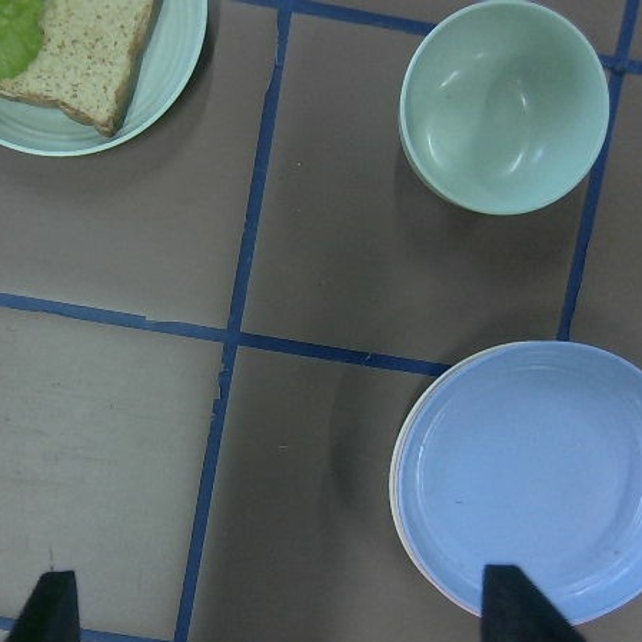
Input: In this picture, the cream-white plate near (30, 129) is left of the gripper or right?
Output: Hmm, left.
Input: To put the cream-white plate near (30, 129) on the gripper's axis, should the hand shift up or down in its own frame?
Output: It's up.
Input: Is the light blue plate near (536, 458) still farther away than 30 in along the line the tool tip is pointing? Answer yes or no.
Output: No.
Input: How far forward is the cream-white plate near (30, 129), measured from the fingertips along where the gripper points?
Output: 32.5 cm more.
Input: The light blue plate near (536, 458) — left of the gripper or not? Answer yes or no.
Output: No.
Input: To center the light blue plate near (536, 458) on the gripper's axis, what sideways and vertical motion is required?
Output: You'd move 21.6 cm to the right and 6.3 cm down.
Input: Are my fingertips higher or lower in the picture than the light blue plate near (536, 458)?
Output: In the picture, the fingertips appear lower than the light blue plate near (536, 458).
